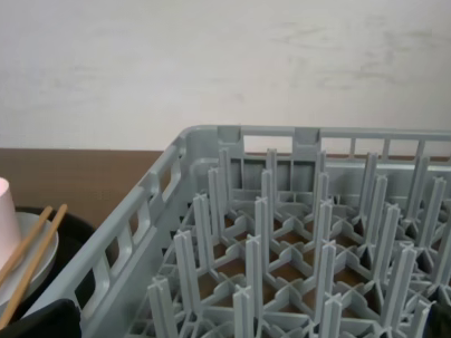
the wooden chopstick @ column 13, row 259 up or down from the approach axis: Down.
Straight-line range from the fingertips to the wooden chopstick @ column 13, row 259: 33 centimetres.
